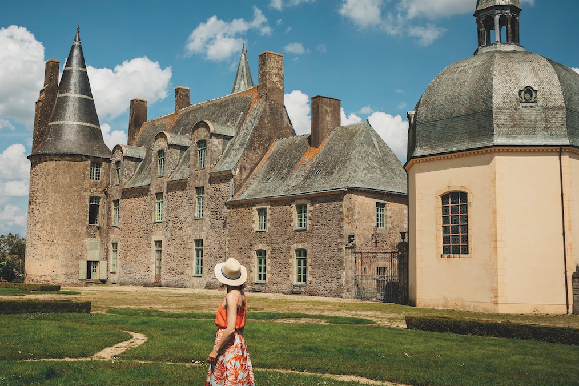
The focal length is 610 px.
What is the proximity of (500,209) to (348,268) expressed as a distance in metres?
8.77

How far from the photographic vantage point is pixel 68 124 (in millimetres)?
39941

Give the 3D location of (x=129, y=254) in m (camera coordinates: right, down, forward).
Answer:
(-10.64, 4.07, 39.79)

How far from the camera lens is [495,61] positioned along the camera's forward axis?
68.9 feet

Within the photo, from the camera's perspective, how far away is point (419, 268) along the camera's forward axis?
21660 millimetres

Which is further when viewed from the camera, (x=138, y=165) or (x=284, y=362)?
(x=138, y=165)

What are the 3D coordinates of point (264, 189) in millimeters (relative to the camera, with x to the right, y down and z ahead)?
(-1351, -198, 31822)

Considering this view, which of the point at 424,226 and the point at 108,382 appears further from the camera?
the point at 424,226

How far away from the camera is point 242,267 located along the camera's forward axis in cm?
608

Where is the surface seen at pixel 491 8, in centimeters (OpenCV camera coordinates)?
(759, -695, 2310)

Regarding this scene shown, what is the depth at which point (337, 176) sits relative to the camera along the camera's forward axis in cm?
2835

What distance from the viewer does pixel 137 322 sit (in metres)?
14.5

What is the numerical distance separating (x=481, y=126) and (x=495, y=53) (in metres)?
3.10

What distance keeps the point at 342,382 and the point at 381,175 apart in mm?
21492

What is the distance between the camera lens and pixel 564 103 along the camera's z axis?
65.8 feet

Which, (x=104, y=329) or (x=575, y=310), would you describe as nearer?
(x=104, y=329)

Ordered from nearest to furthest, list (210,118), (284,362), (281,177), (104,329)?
(284,362) < (104,329) < (281,177) < (210,118)

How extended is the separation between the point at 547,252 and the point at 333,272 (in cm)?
1019

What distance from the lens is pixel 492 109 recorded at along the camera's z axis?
20210 millimetres

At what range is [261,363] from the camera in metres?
9.54

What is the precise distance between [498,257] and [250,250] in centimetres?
1502

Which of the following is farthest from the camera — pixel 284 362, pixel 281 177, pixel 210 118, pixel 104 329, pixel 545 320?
pixel 210 118

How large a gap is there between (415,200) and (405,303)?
434 centimetres
